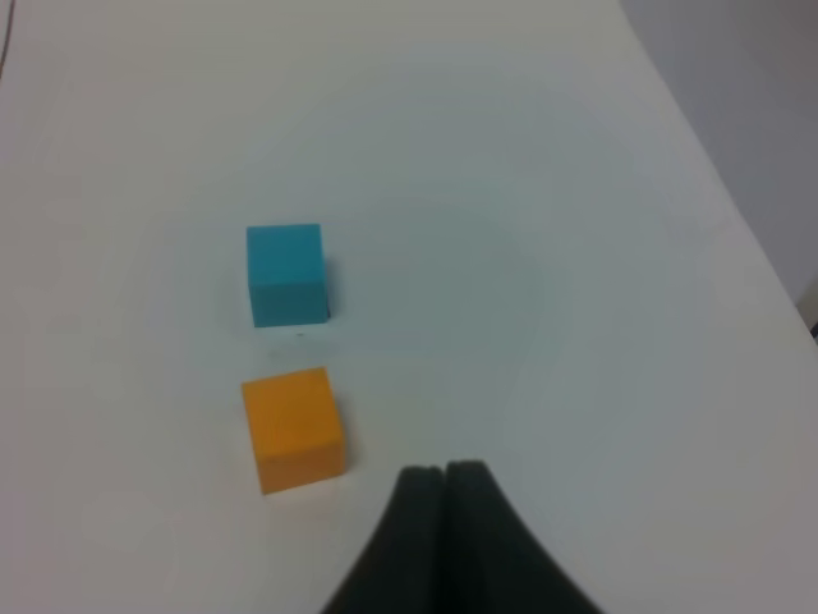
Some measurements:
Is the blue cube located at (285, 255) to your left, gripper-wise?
Yes.
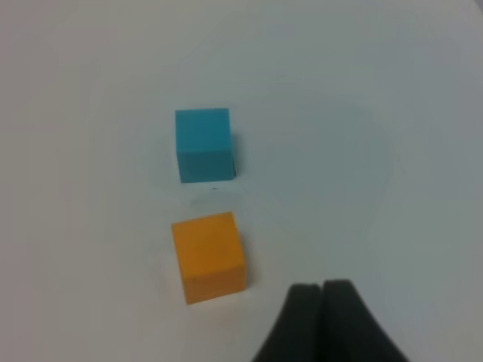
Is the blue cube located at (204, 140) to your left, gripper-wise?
Yes.
